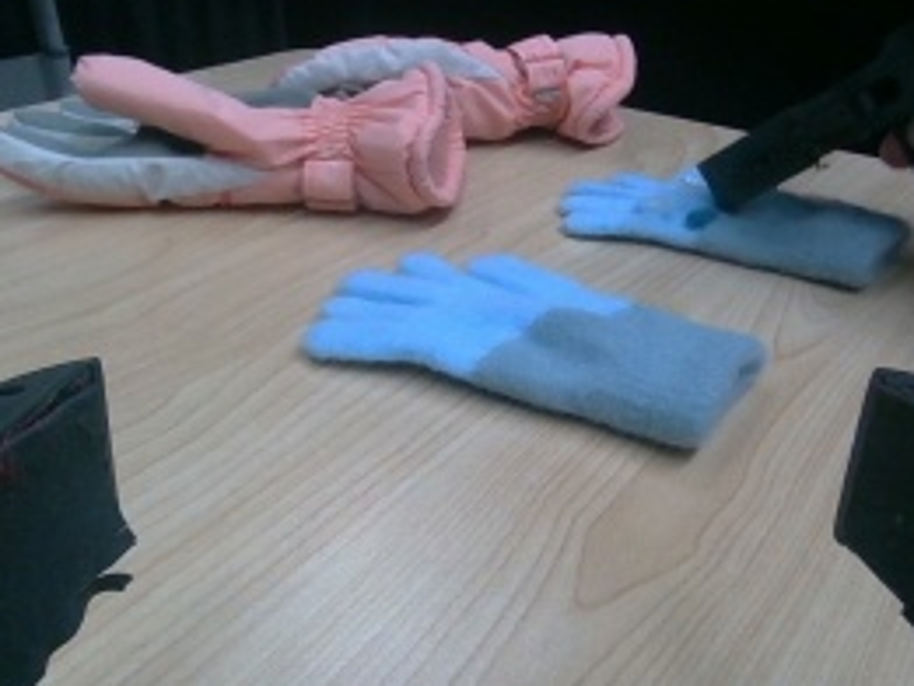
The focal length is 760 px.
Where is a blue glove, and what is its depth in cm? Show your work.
Position in the image: (807, 236)
Edge pixels: (570, 192), (897, 254)
Size in pixels = √((897 - 570)² + (254 - 192)²) = 333 px
Actual size ≈ 13.2 cm
Distance from the camera = focal length × actual size / size in pixels = 760 × 13.2 / 333 = 30.1 cm
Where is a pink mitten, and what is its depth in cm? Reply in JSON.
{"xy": [548, 82], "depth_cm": 40.3}
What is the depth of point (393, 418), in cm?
21.7
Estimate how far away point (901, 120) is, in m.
0.25
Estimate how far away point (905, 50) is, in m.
0.24
